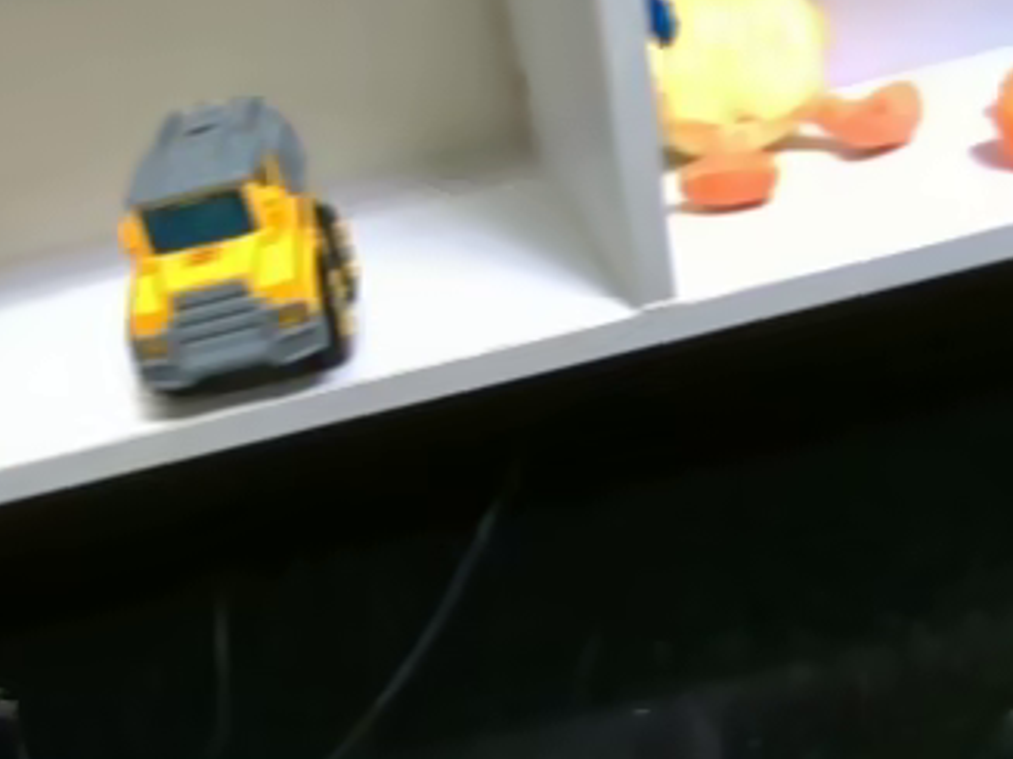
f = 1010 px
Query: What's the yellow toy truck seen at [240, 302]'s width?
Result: Looks like 6.7 centimeters.
